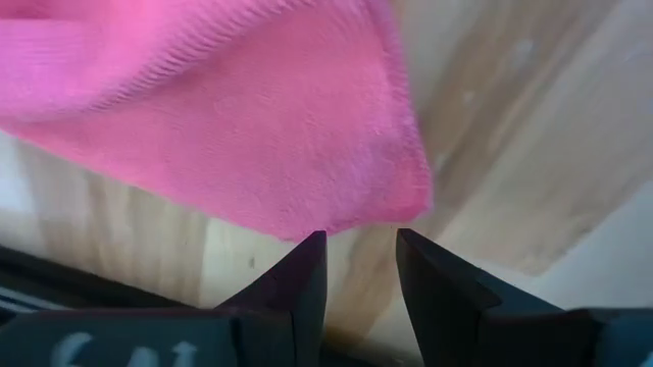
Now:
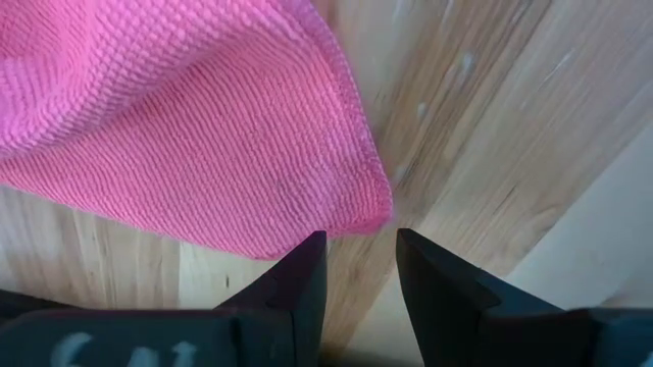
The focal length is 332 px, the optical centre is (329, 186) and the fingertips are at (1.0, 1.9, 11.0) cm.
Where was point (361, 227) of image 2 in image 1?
[395, 215]
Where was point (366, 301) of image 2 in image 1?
[391, 291]
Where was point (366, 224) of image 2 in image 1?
[400, 212]
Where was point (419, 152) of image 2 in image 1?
[463, 141]
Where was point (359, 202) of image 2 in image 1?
[397, 189]
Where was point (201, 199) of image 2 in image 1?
[234, 176]
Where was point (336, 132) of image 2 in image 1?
[380, 114]
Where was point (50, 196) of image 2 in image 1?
[86, 164]
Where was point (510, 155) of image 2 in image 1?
[559, 150]
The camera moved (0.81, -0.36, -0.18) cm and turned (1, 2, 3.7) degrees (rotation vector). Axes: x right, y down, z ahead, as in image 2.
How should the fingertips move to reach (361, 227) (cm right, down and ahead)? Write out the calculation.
In image 1: (395, 215)
Lens distortion: small
Corrected for the turn = (395, 215) rotated by (-1, -2, -3.7) degrees = (385, 217)
Disparity in x = 385 - 361 = 24 px
Pixels from centre = 385 - 329 = 56 px
Depth = (focal length * move right - pixels from centre * move ahead) / disparity = (332 * 0.81 - 56 * (-0.18)) / 24 = (268.92 - (-10.08)) / 24 = 279 / 24 = 11.6 cm
Right of the camera = (x - centre x) * depth / focal length = (361 - 329) * 11.6 / 332 = 1.1 cm
Down from the camera = (y - centre y) * depth / focal length = (227 - 186) * 11.6 / 332 = 1.4 cm
Offset = (right, down, depth) - fingertips = (1.1, 1.4, 11.6) - (1.0, 1.9, 11.0) = (0.1, -0.5, 0.6) cm
Is that point where the fingertips would close? maybe
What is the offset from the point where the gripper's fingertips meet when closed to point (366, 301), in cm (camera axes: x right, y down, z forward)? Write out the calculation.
In image 1: (391, 291)
Lens distortion: small
Corrected for the turn = (391, 291) rotated by (-1, -2, -3.7) degrees = (386, 293)
Disparity in x = 386 - 366 = 20 px
Pixels from centre = 386 - 329 = 57 px
Depth = (focal length * move right - pixels from centre * move ahead) / disparity = (332 * 0.81 - 57 * (-0.18)) / 20 = (268.92 - (-10.26)) / 20 = 279.18 / 20 = 14.0 cm
Right of the camera = (x - centre x) * depth / focal length = (366 - 329) * 14.0 / 332 = 1.6 cm
Down from the camera = (y - centre y) * depth / focal length = (301 - 186) * 14.0 / 332 = 4.8 cm
Offset = (right, down, depth) - fingertips = (1.6, 4.8, 14.0) - (1.0, 1.9, 11.0) = (0.6, 2.9, 3.0) cm
Is that point where the fingertips would close? no
